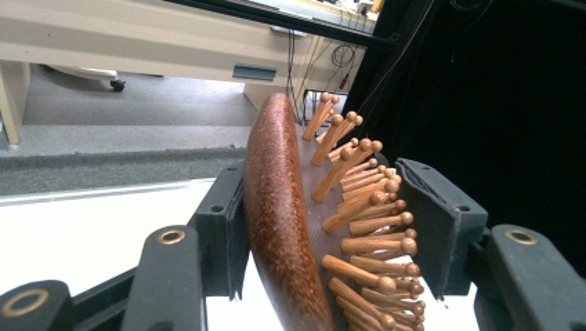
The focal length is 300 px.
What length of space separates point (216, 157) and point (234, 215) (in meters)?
1.384

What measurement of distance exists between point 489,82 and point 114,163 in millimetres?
1507

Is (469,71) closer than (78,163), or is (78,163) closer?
(78,163)

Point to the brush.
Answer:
(277, 207)

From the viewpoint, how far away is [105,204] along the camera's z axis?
315 mm

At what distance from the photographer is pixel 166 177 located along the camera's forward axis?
47.84 inches

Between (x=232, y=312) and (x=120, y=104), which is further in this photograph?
(x=120, y=104)

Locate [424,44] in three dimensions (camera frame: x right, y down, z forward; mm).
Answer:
(542, -501, 1235)

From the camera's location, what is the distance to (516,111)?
1.084m

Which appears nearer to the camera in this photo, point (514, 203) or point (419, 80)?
point (514, 203)

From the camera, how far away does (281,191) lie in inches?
2.81

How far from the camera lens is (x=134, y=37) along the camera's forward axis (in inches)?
42.56

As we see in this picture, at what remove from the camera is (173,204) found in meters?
0.341

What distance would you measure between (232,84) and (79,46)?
3.657 feet

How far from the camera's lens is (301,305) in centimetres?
6.3

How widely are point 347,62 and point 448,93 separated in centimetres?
53.4

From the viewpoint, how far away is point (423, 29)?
1185 mm

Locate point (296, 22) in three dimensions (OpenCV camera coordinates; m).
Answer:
(0.008, -0.465, 0.971)
